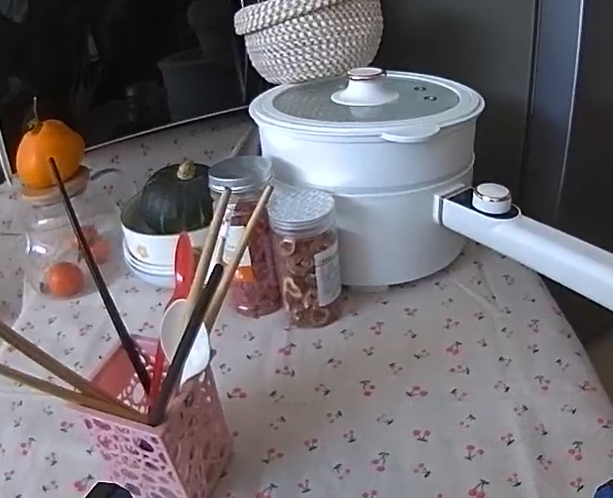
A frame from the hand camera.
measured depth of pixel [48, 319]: 55 cm.
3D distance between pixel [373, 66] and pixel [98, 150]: 50 cm.
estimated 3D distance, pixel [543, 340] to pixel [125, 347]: 36 cm.
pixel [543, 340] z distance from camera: 46 cm.
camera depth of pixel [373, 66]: 94 cm.
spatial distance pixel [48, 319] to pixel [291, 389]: 30 cm.
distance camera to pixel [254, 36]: 58 cm.
